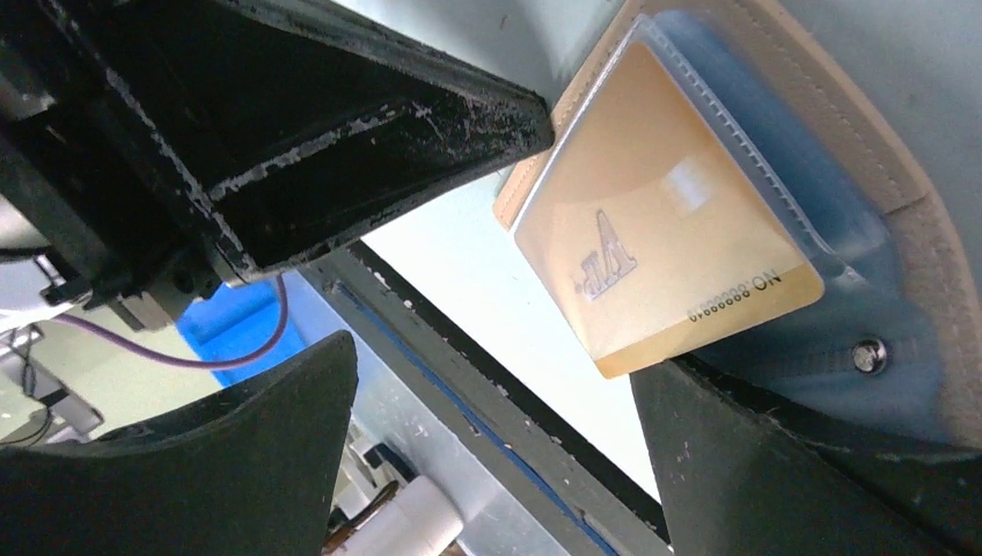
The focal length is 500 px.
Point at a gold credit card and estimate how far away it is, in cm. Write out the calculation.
Position in the image: (656, 243)
Opposite edges: (571, 130), (720, 337)
Size in the image = sqrt((720 - 571)^2 + (337 - 130)^2) = 255 px
Real size ≈ 5.4 cm
Distance = focal length * real size / size in the image = 500 * 5.4 / 255 = 10.6 cm
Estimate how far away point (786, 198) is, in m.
0.079
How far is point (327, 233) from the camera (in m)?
0.125
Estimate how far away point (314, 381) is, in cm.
11.2
